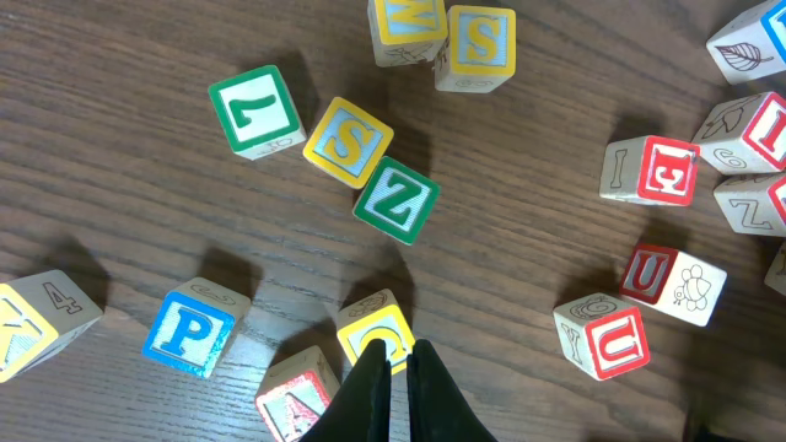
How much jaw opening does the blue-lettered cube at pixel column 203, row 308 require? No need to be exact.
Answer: 3 cm
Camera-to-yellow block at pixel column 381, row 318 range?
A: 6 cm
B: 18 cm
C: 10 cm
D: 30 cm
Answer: B
